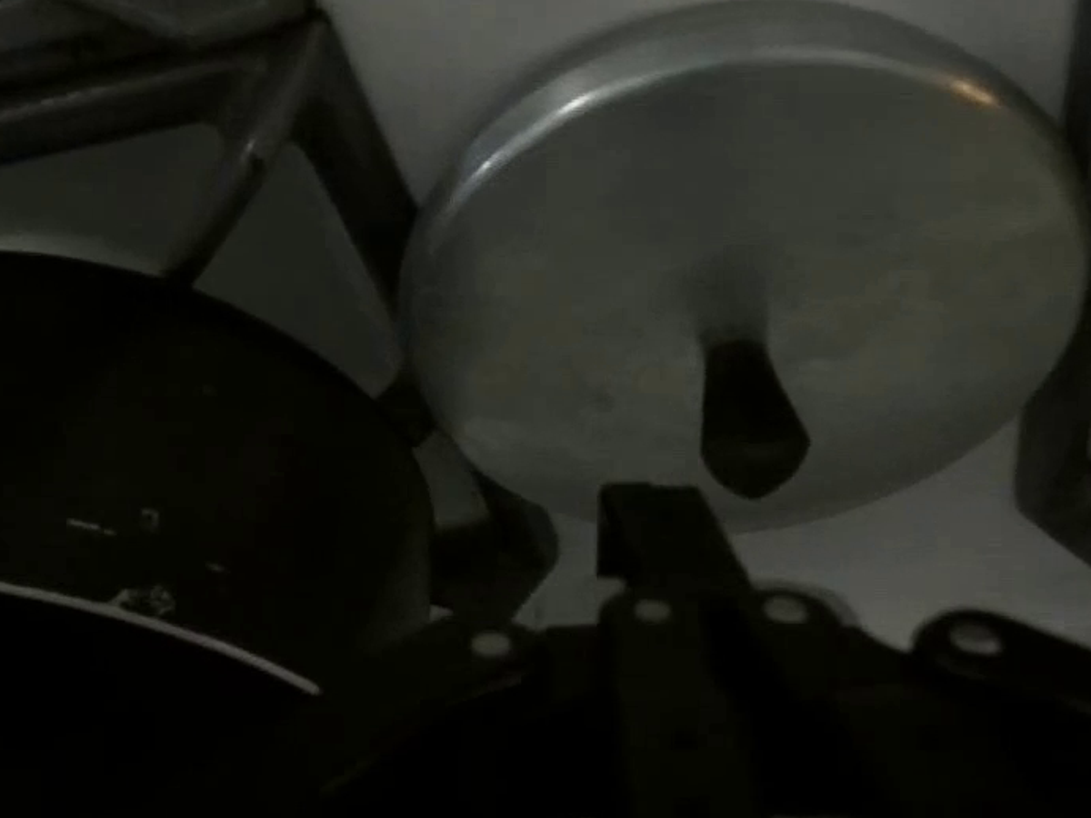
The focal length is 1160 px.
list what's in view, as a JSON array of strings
["round metal lid with dark knob", "dark rounded pan or bowl", "dark angular frame", "pale surface", "black gripper"]

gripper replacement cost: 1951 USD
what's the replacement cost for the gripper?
The gripper replacement cost is 1951 USD.

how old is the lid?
The photo can't show the lid's age, so I can't tell.

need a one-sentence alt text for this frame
A dim wrist-camera view of a round metal lid with a dark knob, beside a dark rounded piece of cookware and above a black gripper.

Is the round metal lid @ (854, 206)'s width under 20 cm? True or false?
true

